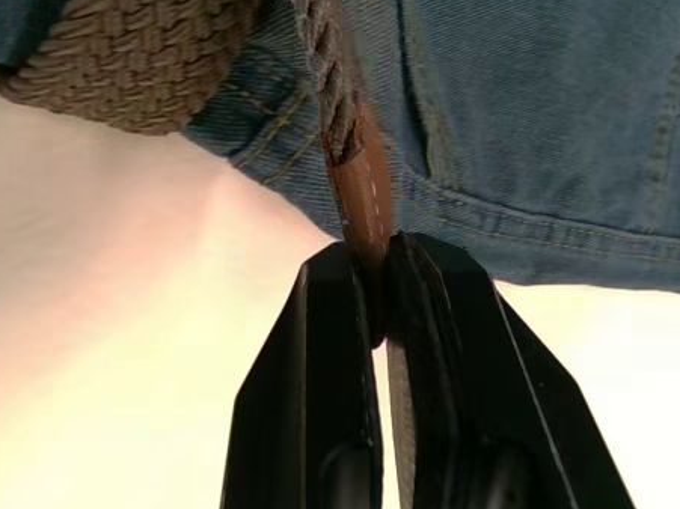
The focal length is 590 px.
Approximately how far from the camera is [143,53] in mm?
124

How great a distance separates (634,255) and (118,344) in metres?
0.207

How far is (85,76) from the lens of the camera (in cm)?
12.4

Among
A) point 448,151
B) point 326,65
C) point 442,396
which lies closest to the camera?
point 442,396

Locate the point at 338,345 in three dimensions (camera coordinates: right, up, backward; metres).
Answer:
(0.000, -0.010, -0.068)

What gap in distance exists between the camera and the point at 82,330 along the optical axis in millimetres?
154

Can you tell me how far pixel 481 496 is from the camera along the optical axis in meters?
0.062

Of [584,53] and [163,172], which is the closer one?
[163,172]

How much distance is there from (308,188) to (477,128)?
6.7 cm

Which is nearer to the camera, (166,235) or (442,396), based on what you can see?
(442,396)

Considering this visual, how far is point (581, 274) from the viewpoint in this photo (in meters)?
0.240

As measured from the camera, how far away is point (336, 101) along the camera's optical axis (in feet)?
0.280

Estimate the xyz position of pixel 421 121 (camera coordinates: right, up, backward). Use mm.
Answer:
(24, 40, -175)

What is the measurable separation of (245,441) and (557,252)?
0.190 metres

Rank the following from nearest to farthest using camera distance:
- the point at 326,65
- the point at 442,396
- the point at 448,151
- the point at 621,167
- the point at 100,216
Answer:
the point at 442,396, the point at 326,65, the point at 100,216, the point at 448,151, the point at 621,167

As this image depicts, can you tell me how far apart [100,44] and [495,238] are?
0.139 metres

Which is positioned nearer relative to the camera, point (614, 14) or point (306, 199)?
point (306, 199)

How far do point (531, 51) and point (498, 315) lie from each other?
15.4 cm

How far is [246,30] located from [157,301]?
76mm

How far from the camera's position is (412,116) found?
0.569ft

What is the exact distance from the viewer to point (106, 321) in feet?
0.514

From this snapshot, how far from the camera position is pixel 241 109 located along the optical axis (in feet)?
0.469

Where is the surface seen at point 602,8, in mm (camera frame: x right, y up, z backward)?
(95, 89, -210)
